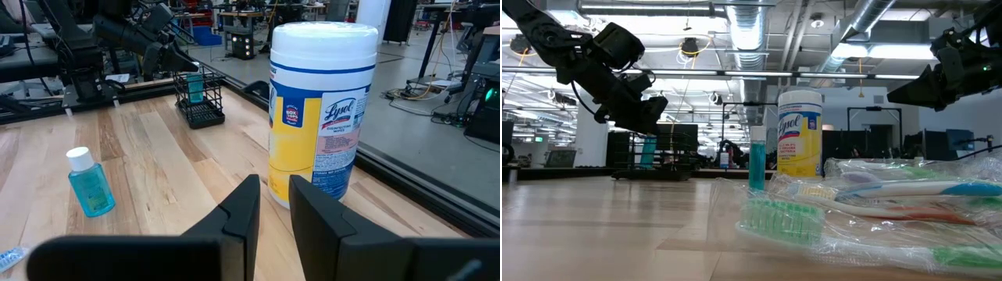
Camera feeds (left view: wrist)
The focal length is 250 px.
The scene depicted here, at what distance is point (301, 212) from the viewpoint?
0.275 feet

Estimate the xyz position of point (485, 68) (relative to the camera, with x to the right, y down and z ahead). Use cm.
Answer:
(212.3, -65.4, 225.0)

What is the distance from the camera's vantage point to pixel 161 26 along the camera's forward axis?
0.485 metres

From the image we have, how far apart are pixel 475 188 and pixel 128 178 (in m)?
2.149

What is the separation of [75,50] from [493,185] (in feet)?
7.849

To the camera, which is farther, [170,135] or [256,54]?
[256,54]

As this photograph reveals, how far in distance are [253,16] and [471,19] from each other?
10.963 feet

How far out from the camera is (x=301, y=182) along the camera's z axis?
0.095 meters

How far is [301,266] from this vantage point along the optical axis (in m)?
0.255

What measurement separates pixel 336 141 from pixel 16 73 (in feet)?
3.580

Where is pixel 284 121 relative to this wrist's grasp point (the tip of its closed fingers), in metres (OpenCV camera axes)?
(0.026, -0.038, 0.158)

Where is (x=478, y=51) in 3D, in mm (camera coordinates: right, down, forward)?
(2299, -909, 2528)

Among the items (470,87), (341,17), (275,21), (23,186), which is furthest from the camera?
(275,21)

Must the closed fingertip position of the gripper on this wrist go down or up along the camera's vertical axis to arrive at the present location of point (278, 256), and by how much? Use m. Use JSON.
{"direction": "down", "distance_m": 0.103}

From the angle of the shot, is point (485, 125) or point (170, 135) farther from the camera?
point (485, 125)

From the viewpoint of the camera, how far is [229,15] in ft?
16.241

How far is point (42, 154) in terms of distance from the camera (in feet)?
1.486

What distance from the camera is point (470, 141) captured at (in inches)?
87.48

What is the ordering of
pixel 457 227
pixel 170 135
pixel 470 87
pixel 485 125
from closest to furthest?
pixel 457 227 < pixel 170 135 < pixel 485 125 < pixel 470 87

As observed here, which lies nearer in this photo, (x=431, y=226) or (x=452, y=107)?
(x=431, y=226)

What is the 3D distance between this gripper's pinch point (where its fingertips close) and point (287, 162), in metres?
0.182

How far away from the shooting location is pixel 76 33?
56.8 cm

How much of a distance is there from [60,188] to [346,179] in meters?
0.401

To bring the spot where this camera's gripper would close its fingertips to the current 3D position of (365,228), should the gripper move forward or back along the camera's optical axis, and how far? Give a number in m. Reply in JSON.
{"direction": "back", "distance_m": 0.049}

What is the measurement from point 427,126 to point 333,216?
9.799 feet

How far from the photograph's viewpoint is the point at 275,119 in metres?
0.278

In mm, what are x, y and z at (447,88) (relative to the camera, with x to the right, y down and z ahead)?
(2399, -645, 3030)
